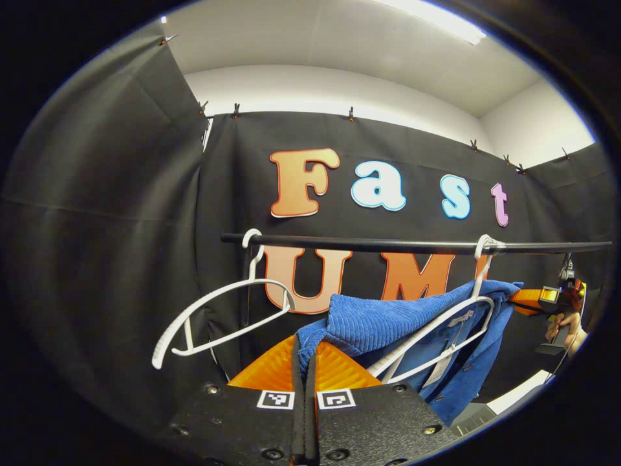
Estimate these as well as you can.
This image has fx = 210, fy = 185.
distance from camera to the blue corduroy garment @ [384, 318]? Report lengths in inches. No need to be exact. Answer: It's 5 in away.
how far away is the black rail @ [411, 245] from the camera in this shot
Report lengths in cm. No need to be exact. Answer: Depth: 23 cm.
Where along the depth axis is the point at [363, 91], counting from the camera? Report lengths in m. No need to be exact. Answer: That's 0.89 m.
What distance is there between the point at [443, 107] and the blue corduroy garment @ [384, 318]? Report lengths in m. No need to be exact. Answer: roughly 1.44 m
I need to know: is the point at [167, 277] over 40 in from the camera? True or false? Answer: false
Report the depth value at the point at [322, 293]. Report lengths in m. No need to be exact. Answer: 0.70 m or so.
